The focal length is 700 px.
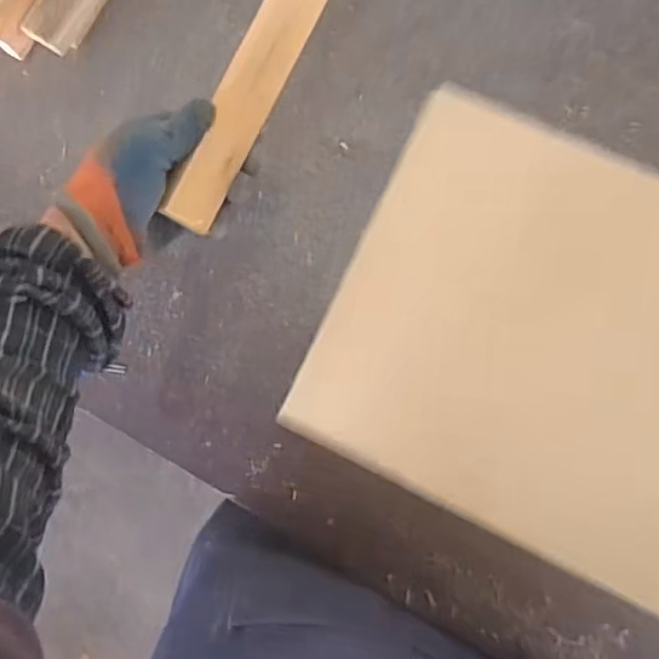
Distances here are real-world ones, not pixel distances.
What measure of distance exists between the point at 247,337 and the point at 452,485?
0.222 meters

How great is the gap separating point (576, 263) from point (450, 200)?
80mm

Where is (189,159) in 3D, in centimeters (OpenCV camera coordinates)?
(-9.8, -11.9, 46.9)

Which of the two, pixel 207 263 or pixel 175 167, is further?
pixel 207 263

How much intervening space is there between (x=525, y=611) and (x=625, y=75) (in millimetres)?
440

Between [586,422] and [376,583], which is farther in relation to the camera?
[376,583]

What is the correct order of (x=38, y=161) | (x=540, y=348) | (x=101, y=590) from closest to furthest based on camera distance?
(x=540, y=348) → (x=38, y=161) → (x=101, y=590)

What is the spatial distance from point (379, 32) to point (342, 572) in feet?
1.492

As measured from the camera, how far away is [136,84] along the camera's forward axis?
581 mm

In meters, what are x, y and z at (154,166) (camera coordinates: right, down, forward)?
(-0.118, -0.110, 0.450)

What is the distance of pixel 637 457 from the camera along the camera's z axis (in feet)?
1.447

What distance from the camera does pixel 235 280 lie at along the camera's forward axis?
590 mm

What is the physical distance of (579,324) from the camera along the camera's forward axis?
1.409 ft

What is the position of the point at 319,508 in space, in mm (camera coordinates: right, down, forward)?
(-11, 147, 597)

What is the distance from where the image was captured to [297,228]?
0.584m

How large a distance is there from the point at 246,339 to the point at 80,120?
0.242 m

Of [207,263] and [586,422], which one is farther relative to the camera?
[207,263]

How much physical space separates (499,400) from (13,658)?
298mm

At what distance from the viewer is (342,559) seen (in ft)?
1.969

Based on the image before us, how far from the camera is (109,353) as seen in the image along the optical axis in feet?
1.548

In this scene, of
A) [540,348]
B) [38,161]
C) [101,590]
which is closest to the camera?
[540,348]

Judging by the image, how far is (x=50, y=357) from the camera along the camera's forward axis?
16.09 inches

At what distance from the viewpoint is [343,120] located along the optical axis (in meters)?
0.585
